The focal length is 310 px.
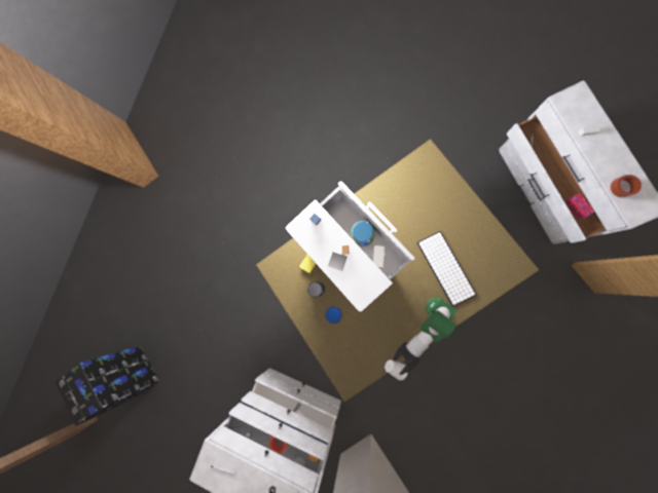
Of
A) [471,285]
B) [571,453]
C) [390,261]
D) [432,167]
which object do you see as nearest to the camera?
[390,261]

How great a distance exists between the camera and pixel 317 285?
152.8 cm

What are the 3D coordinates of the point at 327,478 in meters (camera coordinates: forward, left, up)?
(2.225, 0.011, -1.658)

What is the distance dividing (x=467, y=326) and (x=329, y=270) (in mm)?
1498

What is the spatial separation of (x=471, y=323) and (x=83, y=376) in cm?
260.3

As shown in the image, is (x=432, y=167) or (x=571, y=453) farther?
(x=571, y=453)

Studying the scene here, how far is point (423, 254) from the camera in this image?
5.161 ft

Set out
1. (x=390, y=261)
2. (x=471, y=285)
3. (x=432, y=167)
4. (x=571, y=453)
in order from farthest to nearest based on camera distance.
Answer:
(x=571, y=453) → (x=432, y=167) → (x=471, y=285) → (x=390, y=261)

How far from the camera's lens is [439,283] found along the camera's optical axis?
5.082 ft

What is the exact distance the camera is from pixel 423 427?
2170 mm

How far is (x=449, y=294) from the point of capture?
1524mm

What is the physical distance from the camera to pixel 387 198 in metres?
1.635

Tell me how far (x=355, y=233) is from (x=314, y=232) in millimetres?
158

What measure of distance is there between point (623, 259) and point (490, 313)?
2.583 ft

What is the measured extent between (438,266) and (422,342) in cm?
40.1

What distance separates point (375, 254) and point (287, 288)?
0.596 meters

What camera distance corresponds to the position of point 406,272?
5.185ft

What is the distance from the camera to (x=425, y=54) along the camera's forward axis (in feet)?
8.058

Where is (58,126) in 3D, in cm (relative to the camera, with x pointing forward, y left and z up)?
(183.0, 159.4, 70.5)

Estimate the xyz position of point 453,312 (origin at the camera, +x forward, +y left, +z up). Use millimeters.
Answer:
(1347, -541, -287)

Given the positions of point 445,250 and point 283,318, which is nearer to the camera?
point 445,250

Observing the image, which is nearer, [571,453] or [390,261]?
[390,261]

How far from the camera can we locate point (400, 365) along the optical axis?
1401mm
